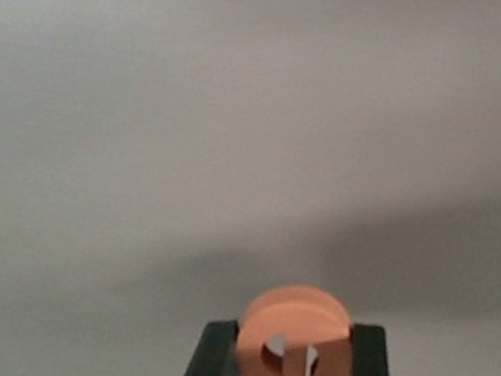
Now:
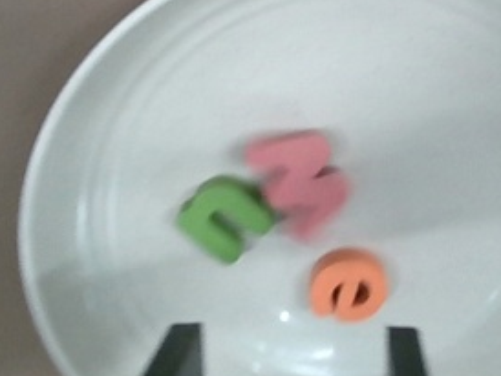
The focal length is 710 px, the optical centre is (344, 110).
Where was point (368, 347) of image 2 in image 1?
out of view
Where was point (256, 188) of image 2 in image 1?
out of view
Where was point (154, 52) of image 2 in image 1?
out of view
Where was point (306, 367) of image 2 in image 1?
out of view
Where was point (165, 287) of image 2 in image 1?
out of view
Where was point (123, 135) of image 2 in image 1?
out of view
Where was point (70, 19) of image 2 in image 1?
out of view
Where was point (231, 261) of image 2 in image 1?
out of view
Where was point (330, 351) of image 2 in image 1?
out of view
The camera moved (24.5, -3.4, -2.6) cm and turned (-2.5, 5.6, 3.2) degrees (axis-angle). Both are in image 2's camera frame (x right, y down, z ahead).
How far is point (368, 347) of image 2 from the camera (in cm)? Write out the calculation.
In image 1: out of view, so can't triangulate
Estimated depth ≈ 25.0 cm
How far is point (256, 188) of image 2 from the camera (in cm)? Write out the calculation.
In image 1: out of view, so can't triangulate
Estimated depth ≈ 22.4 cm
